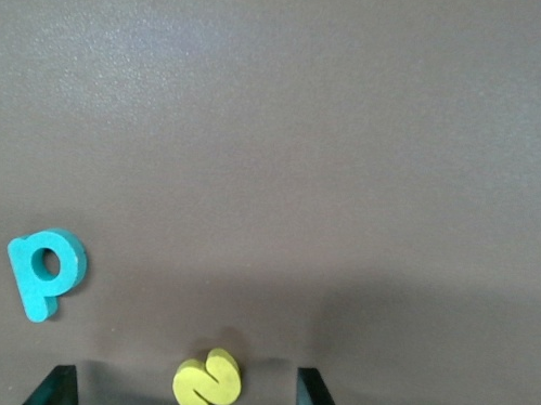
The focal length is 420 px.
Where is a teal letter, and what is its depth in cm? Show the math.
Position in the image: (40, 287)
Edge pixels: (17, 283), (86, 263)
Size in pixels = sqrt((86 - 17)^2 + (283 - 263)^2) = 72 px
True size ≈ 2.5 cm
Depth = focal length * true size / size in pixels = 420 * 2.5 / 72 = 14.6 cm
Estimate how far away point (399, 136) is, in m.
0.147
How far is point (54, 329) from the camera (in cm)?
16.2
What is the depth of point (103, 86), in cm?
15.1
